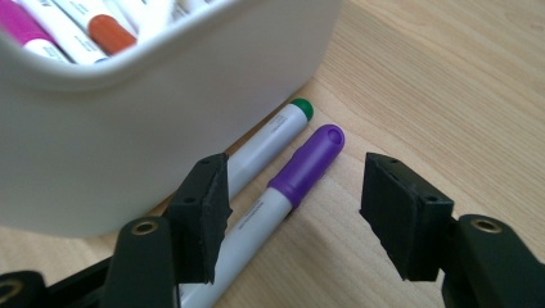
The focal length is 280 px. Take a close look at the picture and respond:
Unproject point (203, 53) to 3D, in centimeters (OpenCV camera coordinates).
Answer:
(-1.7, -2.6, 7.2)

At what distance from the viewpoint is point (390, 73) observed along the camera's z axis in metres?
0.175

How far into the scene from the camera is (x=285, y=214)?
0.400 feet

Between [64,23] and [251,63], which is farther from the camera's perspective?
[64,23]

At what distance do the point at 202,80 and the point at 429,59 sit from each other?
166 mm

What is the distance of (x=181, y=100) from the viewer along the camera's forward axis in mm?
79

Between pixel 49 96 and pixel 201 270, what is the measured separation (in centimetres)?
5.0

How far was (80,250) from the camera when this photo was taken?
0.393ft

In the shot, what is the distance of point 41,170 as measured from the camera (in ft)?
0.209

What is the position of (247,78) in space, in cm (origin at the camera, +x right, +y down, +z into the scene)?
(-0.8, -2.7, 9.8)

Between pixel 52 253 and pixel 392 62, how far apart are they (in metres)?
0.209

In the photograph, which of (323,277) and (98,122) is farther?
(323,277)

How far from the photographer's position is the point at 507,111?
0.166 meters

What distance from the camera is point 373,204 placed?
3.57 inches

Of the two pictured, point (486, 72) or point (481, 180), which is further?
point (486, 72)

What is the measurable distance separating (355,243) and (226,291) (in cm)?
6.1

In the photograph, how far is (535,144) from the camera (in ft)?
0.513

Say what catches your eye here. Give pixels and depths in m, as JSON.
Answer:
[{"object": "green-capped marker", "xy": [283, 128], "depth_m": 0.136}, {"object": "bin wall", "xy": [160, 121], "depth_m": 0.078}, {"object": "purple-capped marker", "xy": [302, 168], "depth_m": 0.127}]
